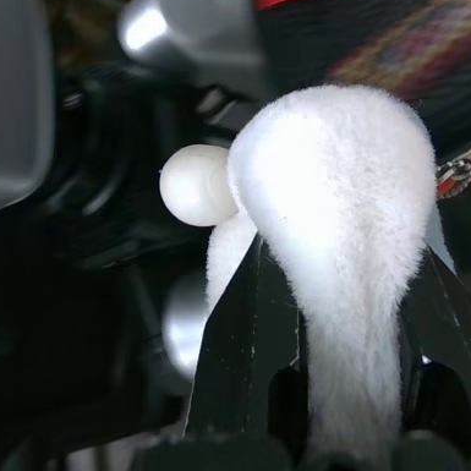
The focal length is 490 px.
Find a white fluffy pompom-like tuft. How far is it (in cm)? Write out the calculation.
Location: (333, 190)
Edge pixels: (268, 104), (399, 407)
Apparent size = sqrt((399 - 268)^2 + (407 - 104)^2) = 330 px
True size: about 4.9 cm
Distance from the camera = focal length * true size / apparent size = 490 * 4.9 / 330 = 7.3 cm
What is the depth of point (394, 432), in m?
0.063
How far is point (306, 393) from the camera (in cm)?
6.3
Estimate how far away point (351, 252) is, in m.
0.067
